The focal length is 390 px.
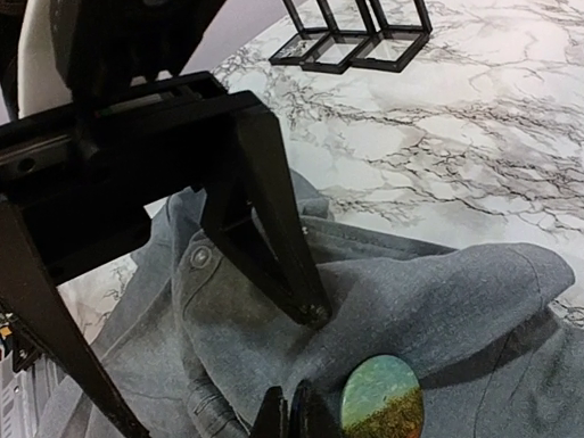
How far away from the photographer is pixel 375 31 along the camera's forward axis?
16.58 inches

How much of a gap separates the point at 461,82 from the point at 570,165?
13.8 centimetres

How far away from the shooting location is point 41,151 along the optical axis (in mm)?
100

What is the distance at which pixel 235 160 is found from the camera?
136 millimetres

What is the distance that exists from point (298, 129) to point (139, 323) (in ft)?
0.78

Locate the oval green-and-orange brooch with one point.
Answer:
(383, 410)

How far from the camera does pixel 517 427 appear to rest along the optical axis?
14.5 cm

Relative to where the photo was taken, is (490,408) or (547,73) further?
(547,73)

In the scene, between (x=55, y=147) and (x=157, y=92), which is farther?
(x=157, y=92)

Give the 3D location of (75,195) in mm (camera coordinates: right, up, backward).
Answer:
(-70, 7, -113)

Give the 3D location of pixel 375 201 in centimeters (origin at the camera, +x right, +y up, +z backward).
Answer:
(6.1, 1.2, -28.3)

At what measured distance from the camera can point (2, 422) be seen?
336 millimetres

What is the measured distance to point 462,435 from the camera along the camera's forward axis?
0.15 meters

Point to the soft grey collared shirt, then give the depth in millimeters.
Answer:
[491, 308], 145 millimeters

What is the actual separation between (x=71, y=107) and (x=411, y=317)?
144 millimetres

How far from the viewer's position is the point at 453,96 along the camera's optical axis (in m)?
0.31

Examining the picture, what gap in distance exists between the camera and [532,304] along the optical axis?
5.69 inches

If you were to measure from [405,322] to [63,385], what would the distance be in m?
0.33

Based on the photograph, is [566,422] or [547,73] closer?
[566,422]
